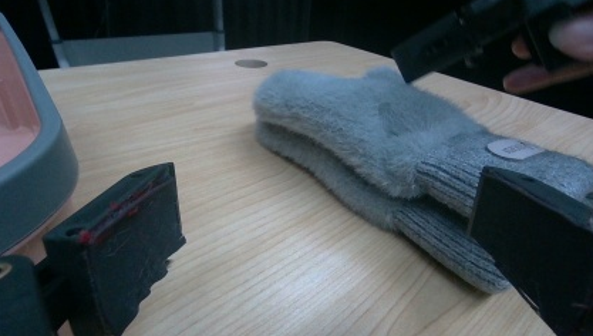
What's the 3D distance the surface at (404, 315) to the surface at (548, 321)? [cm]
8.1
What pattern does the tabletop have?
It has a light wood grain pattern.
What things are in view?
Fuzzy grey mittens, a wooden table, a pink and grey container, black grippers
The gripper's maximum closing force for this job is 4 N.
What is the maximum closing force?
4 N
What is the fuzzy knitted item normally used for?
Keeping hands warm
